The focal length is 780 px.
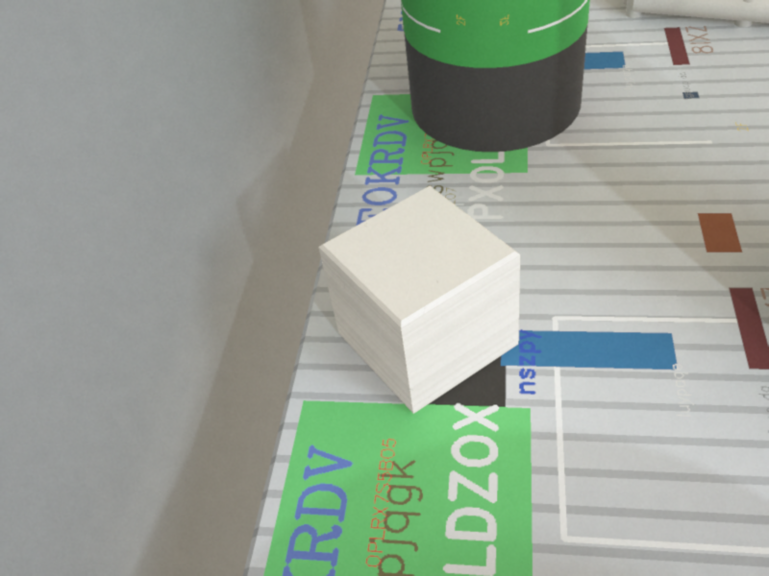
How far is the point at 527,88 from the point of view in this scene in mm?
308

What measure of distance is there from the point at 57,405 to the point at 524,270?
15.9cm

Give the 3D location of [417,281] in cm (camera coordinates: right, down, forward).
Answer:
(0.9, -0.2, 22.2)

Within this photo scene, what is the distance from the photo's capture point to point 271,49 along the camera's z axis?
381mm

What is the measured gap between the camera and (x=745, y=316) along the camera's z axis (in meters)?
0.26

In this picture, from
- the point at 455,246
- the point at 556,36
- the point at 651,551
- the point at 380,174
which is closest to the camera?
the point at 651,551

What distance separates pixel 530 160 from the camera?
1.059 ft

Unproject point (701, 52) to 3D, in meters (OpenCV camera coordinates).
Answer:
(0.147, -0.110, 0.364)

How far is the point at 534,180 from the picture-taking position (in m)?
0.31

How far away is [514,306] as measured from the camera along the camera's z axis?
24.1cm

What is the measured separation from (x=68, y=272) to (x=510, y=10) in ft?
0.58

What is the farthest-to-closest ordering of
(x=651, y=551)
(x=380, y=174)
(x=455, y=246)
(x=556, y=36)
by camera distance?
(x=380, y=174) > (x=556, y=36) > (x=455, y=246) > (x=651, y=551)

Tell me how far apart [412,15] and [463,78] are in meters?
0.03

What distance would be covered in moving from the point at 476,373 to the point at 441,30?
0.439 feet

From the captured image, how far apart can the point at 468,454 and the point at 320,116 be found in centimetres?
29.9

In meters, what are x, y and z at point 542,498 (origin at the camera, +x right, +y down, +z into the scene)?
(0.044, 0.059, 0.219)

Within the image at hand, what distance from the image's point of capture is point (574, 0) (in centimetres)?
29.3

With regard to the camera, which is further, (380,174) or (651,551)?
(380,174)

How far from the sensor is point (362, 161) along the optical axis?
33.5 centimetres

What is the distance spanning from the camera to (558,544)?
20.9 cm

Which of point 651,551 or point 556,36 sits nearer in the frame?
point 651,551

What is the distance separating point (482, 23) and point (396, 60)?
0.350 feet
